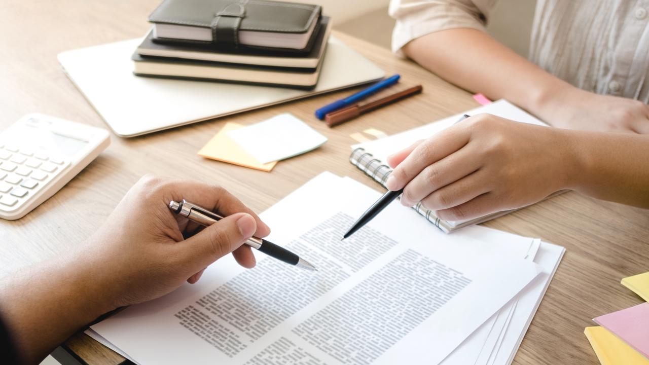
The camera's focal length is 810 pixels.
larger camera distance the silver laptop at (188,97) or the silver and black pen at (250,242) ... the silver laptop
the black leather notebook at (242,53) vs the white paper document at (338,299) nearer camera ... the white paper document
the spiral notebook at (405,139) camera range ... 761 millimetres
3D dist the black leather notebook at (242,53) to the silver laptop at (188,97) ... 69 millimetres
the surface at (474,263) observed depth ... 635 millimetres
